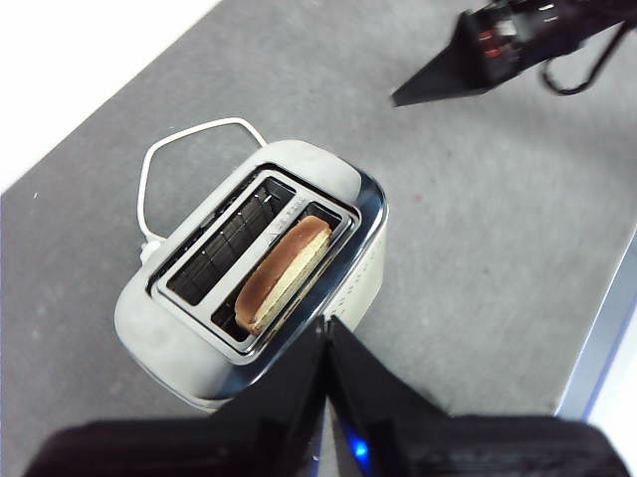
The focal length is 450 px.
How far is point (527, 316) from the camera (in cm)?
53.4
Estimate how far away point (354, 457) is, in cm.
8.5
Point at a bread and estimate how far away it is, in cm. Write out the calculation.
Position in the image: (302, 247)
Edge pixels: (239, 325), (323, 221)
Span in the image = sqrt((323 - 239)^2 + (325 - 221)^2) = 134 px
Actual span: about 10.9 cm
Depth = focal length * actual span / span in the image = 450 * 10.9 / 134 = 36.6 cm
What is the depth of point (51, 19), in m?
0.627
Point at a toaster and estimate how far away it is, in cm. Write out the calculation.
Position in the image: (175, 325)
Edge pixels: (152, 376), (371, 177)
Span in the image = sqrt((371 - 152)^2 + (376 - 177)^2) = 296 px
Actual span: about 25.1 cm
Depth = focal length * actual span / span in the image = 450 * 25.1 / 296 = 38.2 cm
